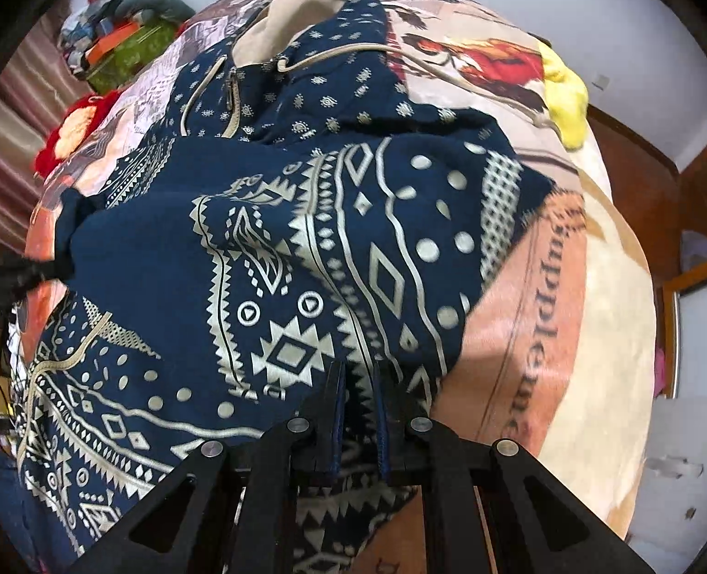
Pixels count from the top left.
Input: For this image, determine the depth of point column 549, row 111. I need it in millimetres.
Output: 200 millimetres
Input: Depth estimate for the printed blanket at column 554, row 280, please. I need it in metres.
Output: 0.112 metres
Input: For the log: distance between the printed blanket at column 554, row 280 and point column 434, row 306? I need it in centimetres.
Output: 6.4 centimetres
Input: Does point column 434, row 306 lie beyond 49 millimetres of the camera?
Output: yep
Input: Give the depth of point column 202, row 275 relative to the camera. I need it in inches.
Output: 5.1 inches
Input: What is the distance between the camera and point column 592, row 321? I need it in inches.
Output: 4.1 inches
